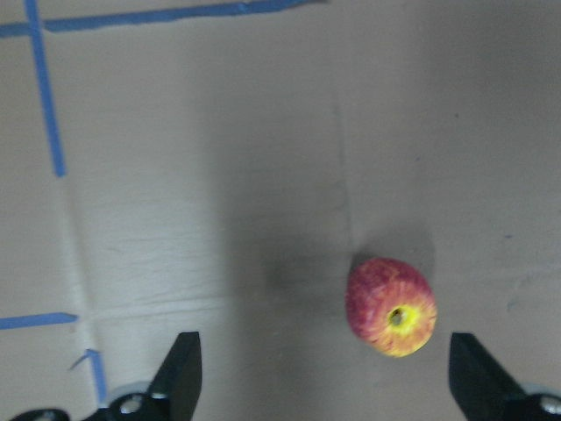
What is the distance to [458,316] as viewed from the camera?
1.143 feet

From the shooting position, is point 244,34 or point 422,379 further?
point 422,379

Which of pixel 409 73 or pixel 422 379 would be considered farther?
pixel 422 379

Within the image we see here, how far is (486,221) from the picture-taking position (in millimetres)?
342

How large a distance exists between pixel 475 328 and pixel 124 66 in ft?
1.198

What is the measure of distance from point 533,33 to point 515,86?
0.146ft

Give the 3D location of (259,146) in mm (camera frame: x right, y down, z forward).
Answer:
(-21, -52, 331)

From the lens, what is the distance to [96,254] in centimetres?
33.6

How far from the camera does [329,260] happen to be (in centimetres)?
34.1

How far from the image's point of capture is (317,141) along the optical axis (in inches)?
13.08

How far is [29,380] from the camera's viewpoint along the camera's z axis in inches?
13.52

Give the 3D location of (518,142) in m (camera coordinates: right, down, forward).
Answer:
(0.195, -0.056, 0.337)

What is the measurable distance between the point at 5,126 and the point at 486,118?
1.285ft

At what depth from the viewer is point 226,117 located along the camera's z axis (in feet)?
1.078

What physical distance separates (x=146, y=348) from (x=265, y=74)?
24.8cm

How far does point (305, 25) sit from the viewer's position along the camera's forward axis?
324 millimetres

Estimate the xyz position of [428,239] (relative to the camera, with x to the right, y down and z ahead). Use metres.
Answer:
(0.121, 0.026, 0.342)

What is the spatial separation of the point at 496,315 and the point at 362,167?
0.571 ft

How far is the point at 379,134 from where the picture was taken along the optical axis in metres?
0.333

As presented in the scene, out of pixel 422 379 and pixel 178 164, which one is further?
pixel 422 379

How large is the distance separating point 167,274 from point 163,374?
0.228 meters
